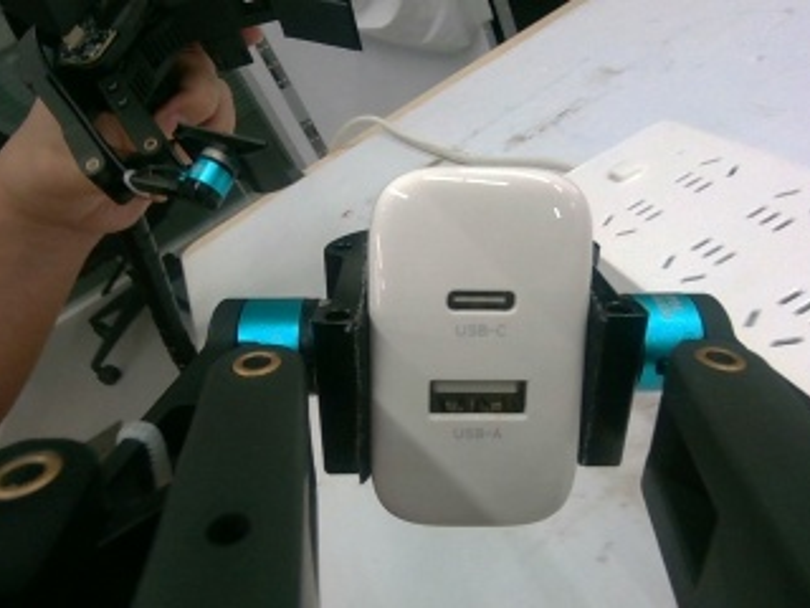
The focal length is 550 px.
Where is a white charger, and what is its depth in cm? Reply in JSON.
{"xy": [482, 231], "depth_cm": 8.6}
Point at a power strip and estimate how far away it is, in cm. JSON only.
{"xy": [727, 224], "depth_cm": 21.3}
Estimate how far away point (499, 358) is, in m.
0.088
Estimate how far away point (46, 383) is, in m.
2.133
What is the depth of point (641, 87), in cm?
39.0
